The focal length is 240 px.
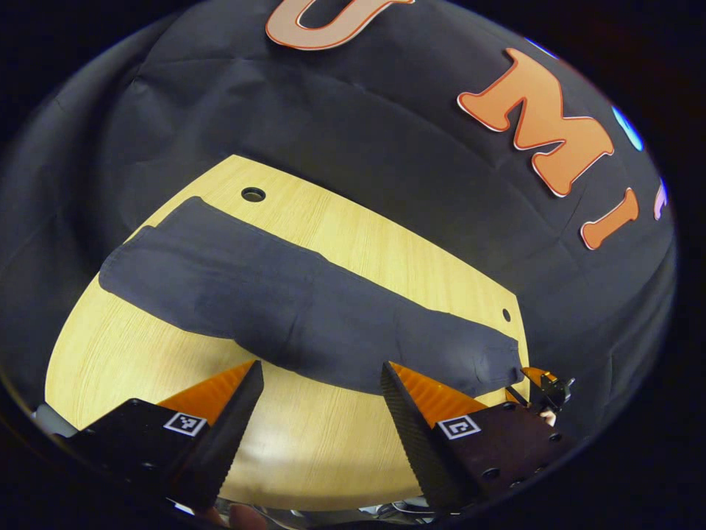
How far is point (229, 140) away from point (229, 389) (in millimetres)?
702

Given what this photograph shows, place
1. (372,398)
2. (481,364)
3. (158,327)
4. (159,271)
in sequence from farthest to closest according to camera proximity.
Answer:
(481,364) → (372,398) → (159,271) → (158,327)

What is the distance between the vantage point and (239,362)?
0.849 feet

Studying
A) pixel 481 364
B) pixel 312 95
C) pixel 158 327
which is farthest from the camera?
pixel 481 364

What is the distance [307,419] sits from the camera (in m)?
0.26

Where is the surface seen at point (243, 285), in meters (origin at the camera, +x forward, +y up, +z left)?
(0.331, -0.035, 0.168)

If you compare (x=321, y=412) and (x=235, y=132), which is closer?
(x=321, y=412)

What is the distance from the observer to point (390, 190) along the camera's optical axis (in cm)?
57.9

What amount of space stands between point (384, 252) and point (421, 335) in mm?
237

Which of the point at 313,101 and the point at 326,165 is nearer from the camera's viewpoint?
the point at 313,101

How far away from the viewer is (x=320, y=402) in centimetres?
28.3

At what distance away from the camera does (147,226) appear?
0.29 metres

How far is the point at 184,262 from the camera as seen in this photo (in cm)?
30.0

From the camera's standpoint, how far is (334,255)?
47.6 centimetres

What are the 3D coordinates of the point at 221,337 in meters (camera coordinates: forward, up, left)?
(0.265, -0.111, 0.173)

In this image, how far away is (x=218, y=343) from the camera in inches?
10.18

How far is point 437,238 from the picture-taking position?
67.3 centimetres

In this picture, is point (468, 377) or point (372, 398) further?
point (468, 377)

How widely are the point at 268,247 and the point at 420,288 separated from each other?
0.35 metres

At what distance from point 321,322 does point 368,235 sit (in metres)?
0.30

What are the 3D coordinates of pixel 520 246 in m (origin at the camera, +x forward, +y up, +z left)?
(0.598, 0.068, -0.526)

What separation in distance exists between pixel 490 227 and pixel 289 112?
0.63 metres

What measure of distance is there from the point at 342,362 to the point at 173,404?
11.43 inches
